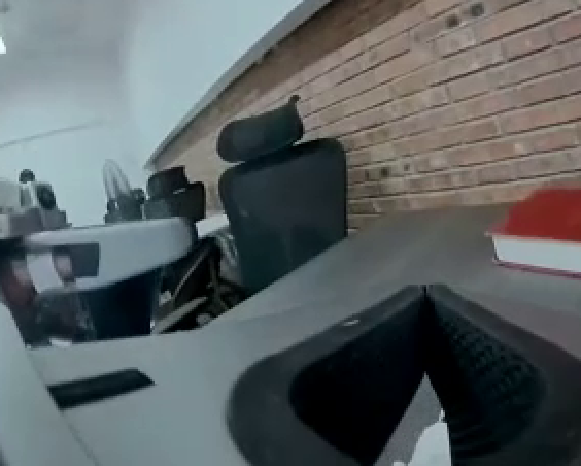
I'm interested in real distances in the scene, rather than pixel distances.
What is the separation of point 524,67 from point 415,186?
1.672 ft

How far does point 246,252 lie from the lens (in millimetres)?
1227

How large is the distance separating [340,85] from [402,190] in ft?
1.416

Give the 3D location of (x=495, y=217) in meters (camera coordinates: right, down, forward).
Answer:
(0.398, -0.010, 0.538)

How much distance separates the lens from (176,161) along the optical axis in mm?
3321

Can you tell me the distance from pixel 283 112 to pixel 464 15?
627 millimetres

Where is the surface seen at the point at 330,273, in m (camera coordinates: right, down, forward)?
(0.079, 0.084, 0.674)

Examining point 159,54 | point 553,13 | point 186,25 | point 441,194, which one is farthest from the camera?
point 159,54

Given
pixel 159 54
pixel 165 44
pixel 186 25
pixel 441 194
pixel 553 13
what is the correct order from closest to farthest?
pixel 553 13
pixel 441 194
pixel 186 25
pixel 165 44
pixel 159 54

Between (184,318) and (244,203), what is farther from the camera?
(244,203)

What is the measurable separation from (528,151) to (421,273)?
0.424 metres

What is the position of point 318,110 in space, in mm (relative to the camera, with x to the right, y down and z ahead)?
(87, -466, 1169)

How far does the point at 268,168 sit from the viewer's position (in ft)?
3.581

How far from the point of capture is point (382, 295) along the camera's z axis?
498 mm

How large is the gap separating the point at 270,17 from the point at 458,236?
970mm

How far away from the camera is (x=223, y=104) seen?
188.4 centimetres

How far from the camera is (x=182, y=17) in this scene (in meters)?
1.663

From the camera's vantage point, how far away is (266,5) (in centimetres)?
97.2

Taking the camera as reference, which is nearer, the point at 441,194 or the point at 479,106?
the point at 479,106

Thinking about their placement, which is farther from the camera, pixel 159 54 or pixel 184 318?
pixel 159 54

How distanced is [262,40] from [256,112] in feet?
1.654

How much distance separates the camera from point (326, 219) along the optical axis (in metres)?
0.991

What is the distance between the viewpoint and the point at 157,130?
298.2cm
